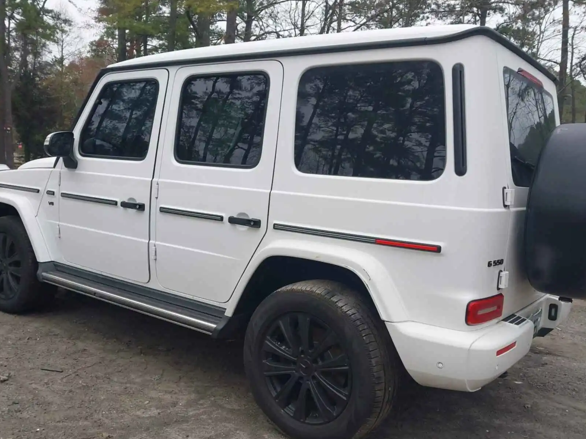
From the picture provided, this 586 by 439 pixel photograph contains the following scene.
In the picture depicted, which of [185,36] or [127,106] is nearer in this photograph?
[127,106]

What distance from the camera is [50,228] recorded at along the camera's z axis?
4.34 metres

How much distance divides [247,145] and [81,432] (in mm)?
1882

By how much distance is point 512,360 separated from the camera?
2586 mm

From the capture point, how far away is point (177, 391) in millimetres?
3458

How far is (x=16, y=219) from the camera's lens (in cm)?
456

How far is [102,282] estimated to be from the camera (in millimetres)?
3949

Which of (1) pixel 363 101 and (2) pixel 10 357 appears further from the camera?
(2) pixel 10 357

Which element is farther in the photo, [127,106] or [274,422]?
[127,106]

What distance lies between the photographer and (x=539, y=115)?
10.8ft

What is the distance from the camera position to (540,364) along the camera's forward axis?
165 inches

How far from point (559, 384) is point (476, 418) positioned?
953mm

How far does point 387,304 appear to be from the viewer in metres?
2.58

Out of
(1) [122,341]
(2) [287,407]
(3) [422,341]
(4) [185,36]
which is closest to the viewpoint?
(3) [422,341]

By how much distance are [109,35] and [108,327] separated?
15902mm

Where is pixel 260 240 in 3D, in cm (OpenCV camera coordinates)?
(-19, 12, 307)

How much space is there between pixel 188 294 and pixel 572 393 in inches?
109

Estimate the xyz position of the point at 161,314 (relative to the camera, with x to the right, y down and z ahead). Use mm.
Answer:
(-848, 614, 3420)

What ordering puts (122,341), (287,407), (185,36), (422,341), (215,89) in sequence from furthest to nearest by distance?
1. (185,36)
2. (122,341)
3. (215,89)
4. (287,407)
5. (422,341)

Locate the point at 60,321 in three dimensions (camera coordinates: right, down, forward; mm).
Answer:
(-2031, 890, 4614)

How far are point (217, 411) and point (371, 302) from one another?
1.22 meters

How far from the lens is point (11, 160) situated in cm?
2164

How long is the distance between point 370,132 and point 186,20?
571 inches
